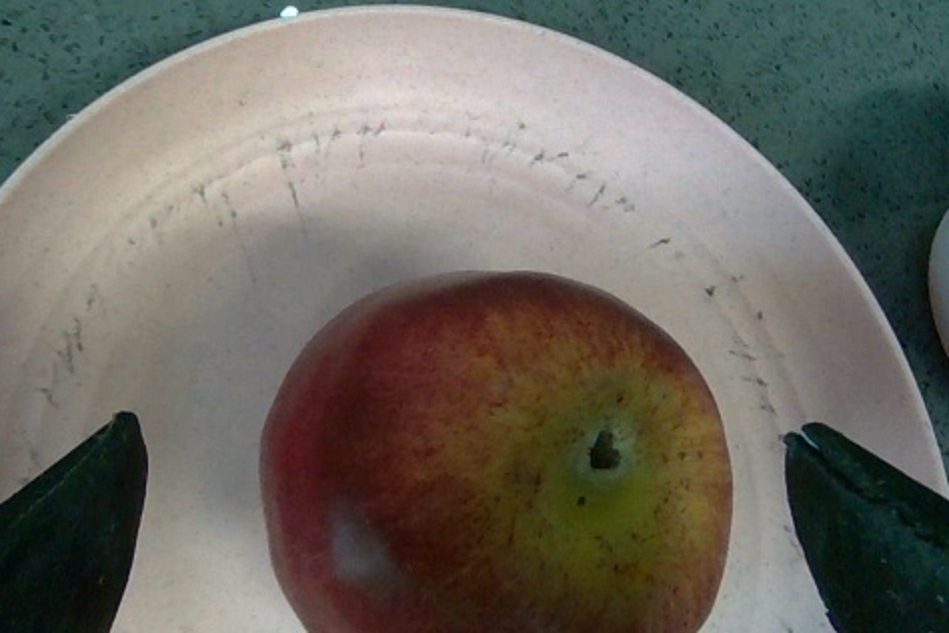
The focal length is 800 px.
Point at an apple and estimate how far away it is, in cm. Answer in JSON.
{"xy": [497, 463], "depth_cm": 10.9}
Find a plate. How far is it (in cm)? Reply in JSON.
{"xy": [301, 163], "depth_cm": 19.9}
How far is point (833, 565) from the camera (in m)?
0.091
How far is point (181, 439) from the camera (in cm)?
17.2
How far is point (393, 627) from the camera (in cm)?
10.8
